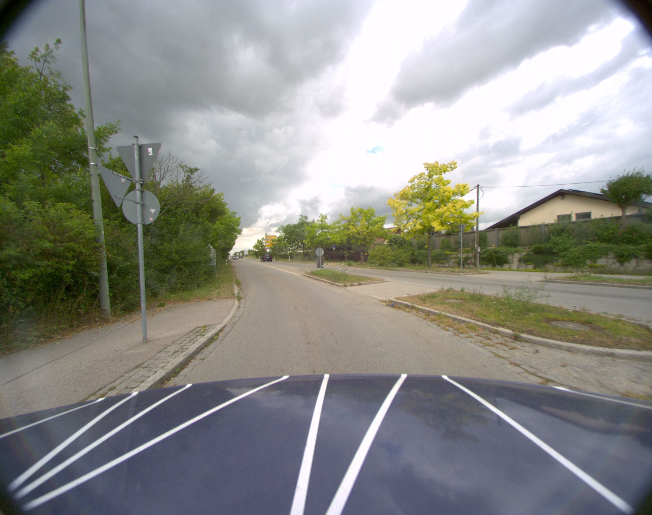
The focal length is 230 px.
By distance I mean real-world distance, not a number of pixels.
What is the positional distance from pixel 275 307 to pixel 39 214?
539cm

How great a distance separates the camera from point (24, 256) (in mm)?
4025

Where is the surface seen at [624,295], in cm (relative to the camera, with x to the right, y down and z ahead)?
(906, 106, 697)

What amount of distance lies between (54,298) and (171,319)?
2.10m

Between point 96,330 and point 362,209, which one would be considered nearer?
point 96,330

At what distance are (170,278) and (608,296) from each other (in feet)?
46.5

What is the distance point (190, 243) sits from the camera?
1016 centimetres

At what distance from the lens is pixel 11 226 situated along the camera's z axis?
3.77 meters

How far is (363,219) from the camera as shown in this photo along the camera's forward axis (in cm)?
2178

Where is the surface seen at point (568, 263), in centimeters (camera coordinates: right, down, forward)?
(1397, 20, 1327)

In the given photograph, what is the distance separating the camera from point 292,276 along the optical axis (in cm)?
1535

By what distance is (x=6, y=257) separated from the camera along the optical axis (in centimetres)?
350

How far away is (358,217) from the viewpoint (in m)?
23.8

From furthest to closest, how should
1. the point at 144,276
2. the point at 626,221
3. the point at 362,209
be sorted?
the point at 362,209
the point at 626,221
the point at 144,276

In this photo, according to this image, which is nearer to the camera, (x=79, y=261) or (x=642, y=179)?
(x=79, y=261)

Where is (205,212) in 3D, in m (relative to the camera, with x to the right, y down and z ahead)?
(-5.86, -2.29, 11.01)

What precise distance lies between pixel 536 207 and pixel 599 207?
5425 millimetres

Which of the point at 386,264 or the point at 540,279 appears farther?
the point at 386,264

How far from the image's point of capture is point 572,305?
575 centimetres

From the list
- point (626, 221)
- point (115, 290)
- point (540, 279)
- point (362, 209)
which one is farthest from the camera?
point (362, 209)

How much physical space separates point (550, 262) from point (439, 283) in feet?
31.5

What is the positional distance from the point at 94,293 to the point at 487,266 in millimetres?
21536

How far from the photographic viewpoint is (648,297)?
6478mm
